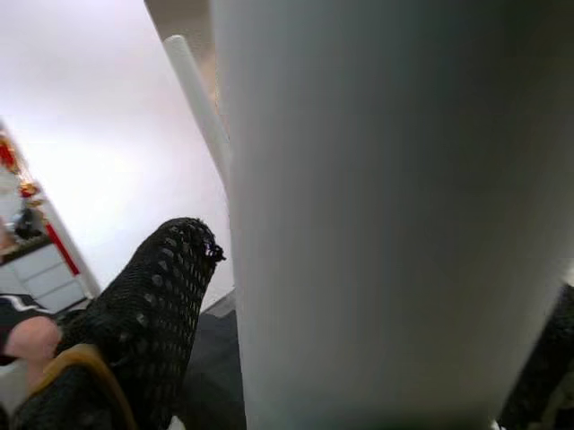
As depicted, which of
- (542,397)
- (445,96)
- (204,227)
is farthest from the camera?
(204,227)

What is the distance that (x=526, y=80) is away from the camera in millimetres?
43

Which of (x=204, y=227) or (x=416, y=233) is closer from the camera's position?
(x=416, y=233)

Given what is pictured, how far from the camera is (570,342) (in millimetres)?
62

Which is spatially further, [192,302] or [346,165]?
[192,302]

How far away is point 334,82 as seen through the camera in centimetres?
4.7

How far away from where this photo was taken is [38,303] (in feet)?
2.657

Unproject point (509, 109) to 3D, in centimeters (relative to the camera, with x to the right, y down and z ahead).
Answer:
(2.7, -1.2, 4.4)

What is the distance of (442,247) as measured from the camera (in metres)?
0.052

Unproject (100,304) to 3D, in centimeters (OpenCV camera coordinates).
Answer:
(-3.2, 1.6, 6.1)

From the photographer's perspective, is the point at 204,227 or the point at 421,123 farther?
the point at 204,227

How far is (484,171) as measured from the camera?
47mm

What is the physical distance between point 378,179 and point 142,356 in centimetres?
4.7

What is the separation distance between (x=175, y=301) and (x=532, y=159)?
0.063 metres

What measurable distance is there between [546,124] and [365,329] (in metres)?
0.039

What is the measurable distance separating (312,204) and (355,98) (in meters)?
0.017

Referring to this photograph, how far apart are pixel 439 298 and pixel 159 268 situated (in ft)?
0.163

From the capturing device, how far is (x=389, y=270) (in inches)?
2.16

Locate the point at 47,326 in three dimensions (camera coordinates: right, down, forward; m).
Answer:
(-0.524, 0.255, 0.793)

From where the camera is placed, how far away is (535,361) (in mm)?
63

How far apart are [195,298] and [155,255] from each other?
0.016 metres

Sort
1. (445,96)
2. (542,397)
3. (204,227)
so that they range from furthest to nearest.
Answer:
(204,227), (542,397), (445,96)

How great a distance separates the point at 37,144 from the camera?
84.0cm
